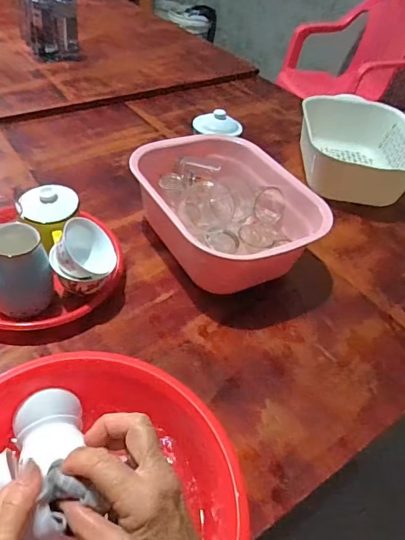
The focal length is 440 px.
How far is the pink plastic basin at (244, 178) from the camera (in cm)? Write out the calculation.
Edge pixels: (151, 142), (282, 276)
Real span ≈ 29.2 cm
Span in the image = √((282 − 151)² + (276 − 142)²) = 187 px
Distance = focal length × real span / span in the image = 440 × 29.2 / 187 = 68.7 cm
